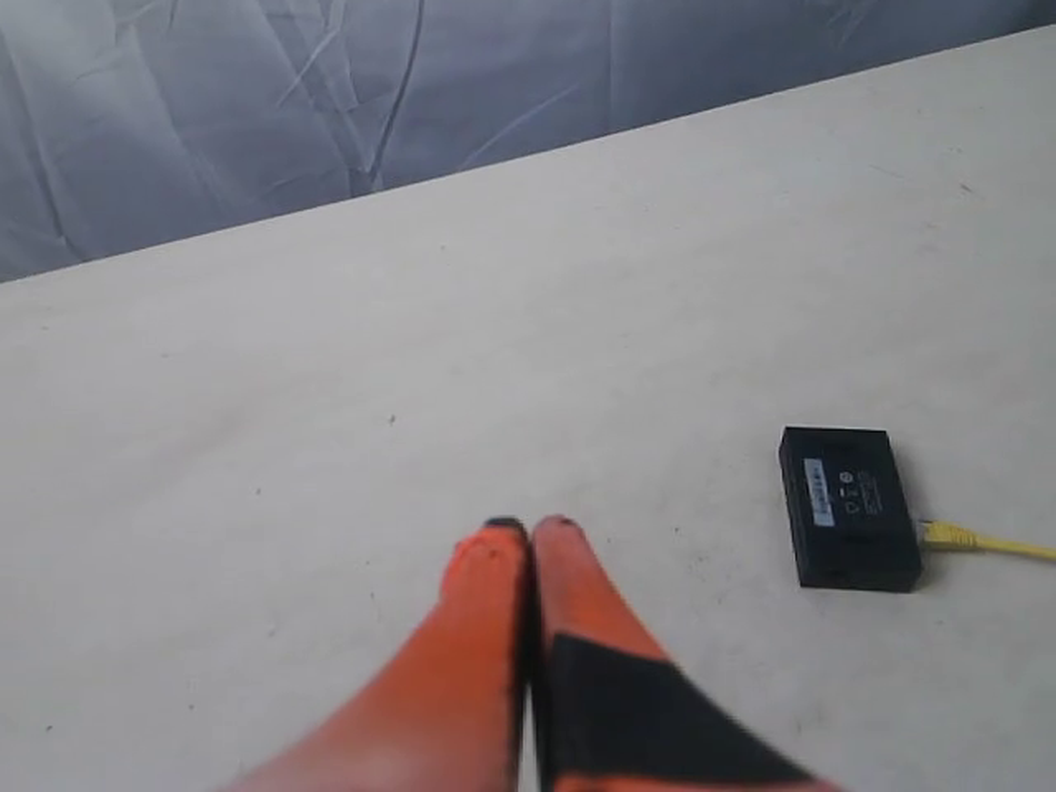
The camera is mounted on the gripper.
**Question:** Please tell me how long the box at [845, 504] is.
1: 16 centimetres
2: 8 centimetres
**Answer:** 2

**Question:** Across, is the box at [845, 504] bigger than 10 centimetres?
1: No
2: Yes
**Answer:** 1

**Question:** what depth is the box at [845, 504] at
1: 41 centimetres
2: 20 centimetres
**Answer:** 1

